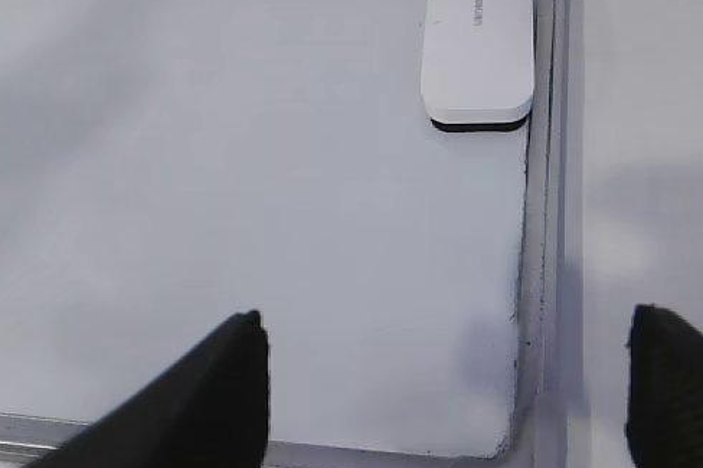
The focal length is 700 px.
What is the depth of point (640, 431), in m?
0.113
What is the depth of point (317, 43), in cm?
45.2
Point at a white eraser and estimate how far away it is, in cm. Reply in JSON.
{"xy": [478, 38], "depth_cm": 40.6}
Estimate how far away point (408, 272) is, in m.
0.348
